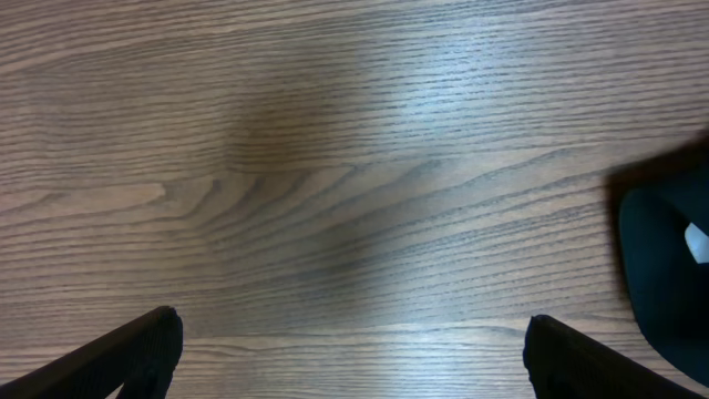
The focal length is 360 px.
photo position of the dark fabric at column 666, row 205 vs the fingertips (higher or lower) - Higher.
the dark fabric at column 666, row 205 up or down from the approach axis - Down.
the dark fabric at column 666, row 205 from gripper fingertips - 23.7 centimeters.
